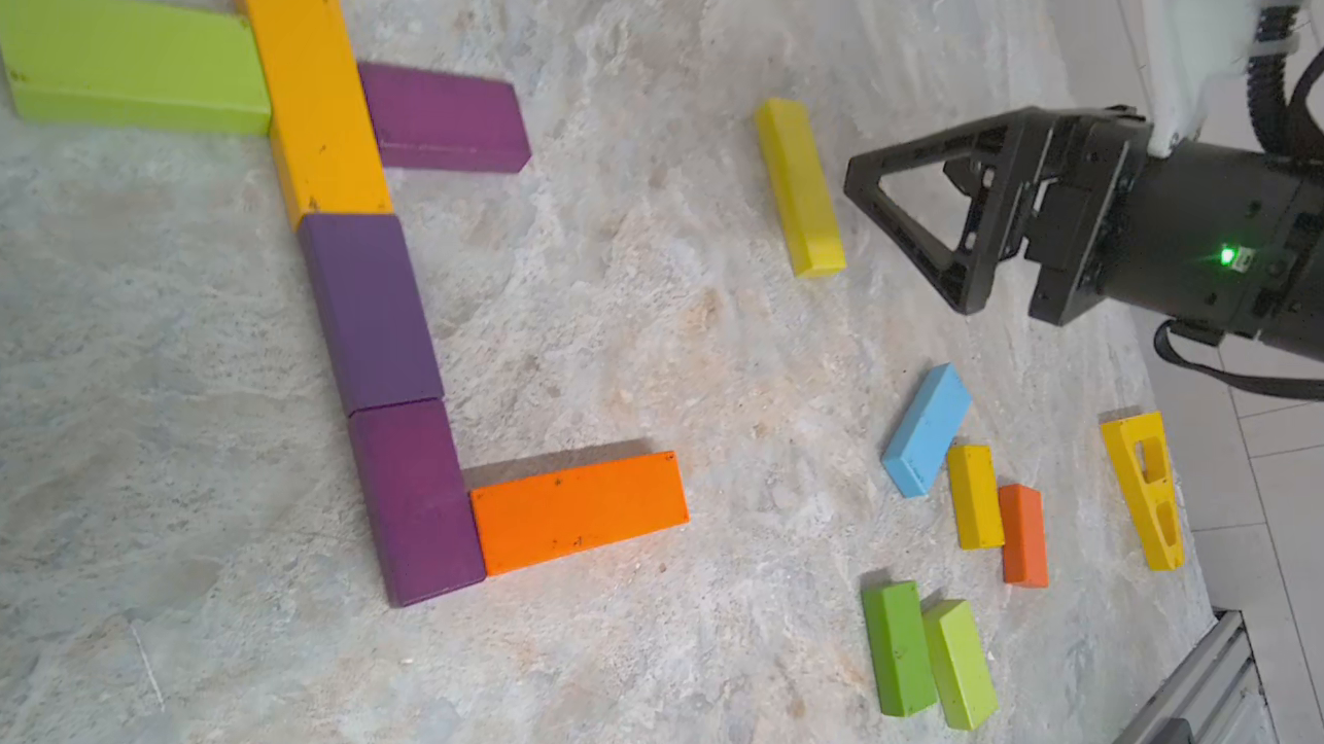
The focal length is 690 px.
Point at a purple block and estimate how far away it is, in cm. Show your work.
Pixel: (446, 120)
Edges: (371, 113), (524, 129)
Size in pixels = √((524 - 371)² + (129 - 113)²) = 154 px
Physical size ≈ 5.3 cm
Depth = focal length × physical size / size in pixels = 690 × 5.3 / 154 = 23.7 cm
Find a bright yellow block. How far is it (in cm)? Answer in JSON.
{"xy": [1133, 437], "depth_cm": 56.7}
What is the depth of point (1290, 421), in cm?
61.7
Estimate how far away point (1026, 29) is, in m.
0.619
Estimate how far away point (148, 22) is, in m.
0.196
